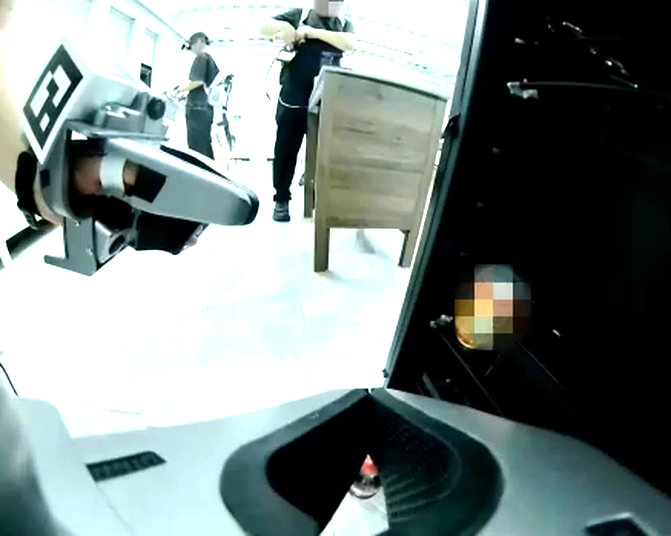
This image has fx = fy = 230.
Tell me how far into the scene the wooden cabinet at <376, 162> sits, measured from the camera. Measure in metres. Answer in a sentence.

From the viewpoint of this photo, the wooden cabinet at <376, 162> is 0.799 metres away.

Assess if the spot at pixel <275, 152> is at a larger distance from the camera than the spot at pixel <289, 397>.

yes

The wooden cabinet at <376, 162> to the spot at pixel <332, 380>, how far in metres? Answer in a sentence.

From the wooden cabinet at <376, 162> to the spot at pixel <332, 380> it is 0.735 metres.

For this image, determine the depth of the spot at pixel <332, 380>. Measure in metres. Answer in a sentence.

The estimated depth of the spot at pixel <332, 380> from the camera is 0.538 metres.

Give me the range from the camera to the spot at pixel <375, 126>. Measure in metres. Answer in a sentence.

The depth of the spot at pixel <375, 126> is 0.733 metres.

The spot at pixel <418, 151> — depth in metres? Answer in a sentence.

In this image, the depth of the spot at pixel <418, 151> is roughly 0.791 metres.

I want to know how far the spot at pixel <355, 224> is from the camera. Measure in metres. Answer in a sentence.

The spot at pixel <355, 224> is at a depth of 0.921 metres.

